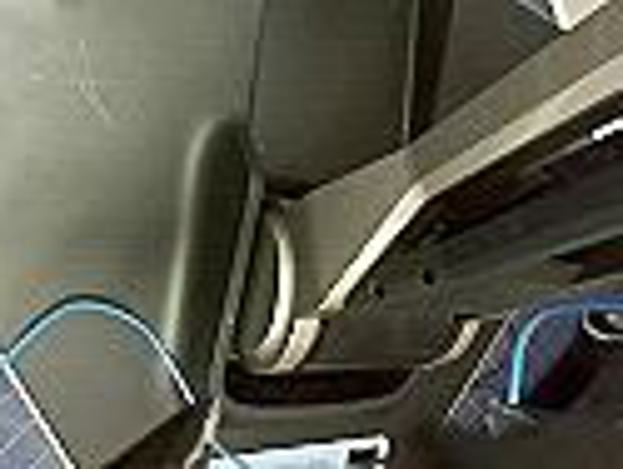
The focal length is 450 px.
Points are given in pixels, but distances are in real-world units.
A straight line from pixel column 276, row 336 to pixel column 555, row 281 would be 16.1 cm long.
The distance between the lens and pixel column 431, row 77 is 44.9 cm.
Looking at pixel column 266, row 436 and pixel column 470, row 266, the camera sits closer to pixel column 470, row 266.
